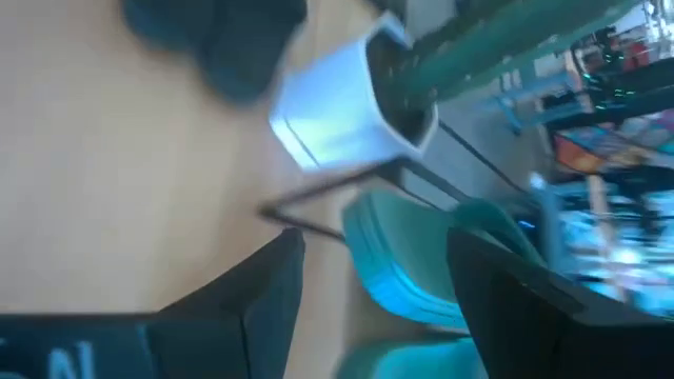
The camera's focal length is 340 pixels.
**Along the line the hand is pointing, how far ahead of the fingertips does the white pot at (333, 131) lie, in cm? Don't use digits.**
twenty-five centimetres

